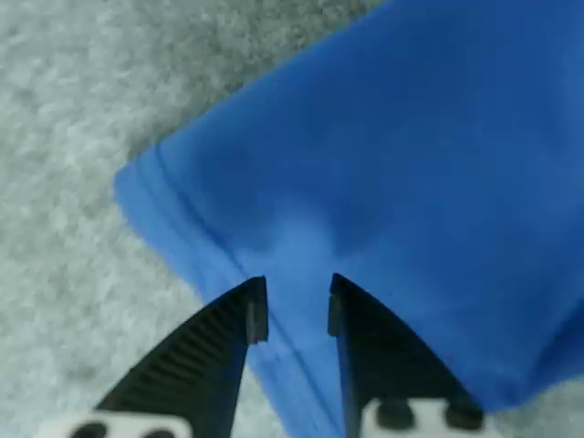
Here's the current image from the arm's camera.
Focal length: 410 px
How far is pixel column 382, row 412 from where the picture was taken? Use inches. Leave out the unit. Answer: 2.9
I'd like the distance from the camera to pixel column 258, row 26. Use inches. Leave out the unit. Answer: 4.7
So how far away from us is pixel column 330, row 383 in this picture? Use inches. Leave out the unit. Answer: 6.7
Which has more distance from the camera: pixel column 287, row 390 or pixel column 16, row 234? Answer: pixel column 287, row 390
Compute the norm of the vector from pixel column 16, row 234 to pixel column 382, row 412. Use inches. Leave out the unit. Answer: 5.2
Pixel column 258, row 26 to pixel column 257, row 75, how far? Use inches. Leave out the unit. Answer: 0.5
